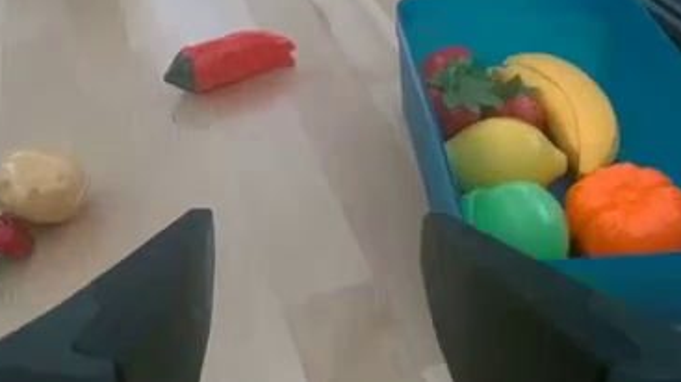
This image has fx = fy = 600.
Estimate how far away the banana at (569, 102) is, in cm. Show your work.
Real size ≈ 3.2 cm
Edge pixels: (547, 120), (594, 83)
Apparent size = √((594 − 547)² + (120 − 83)²) = 60 px
Depth = focal length × real size / apparent size = 600 × 3.2 / 60 = 32.0 cm
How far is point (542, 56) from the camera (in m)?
0.346
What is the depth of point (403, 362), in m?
0.258
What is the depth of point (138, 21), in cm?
47.2
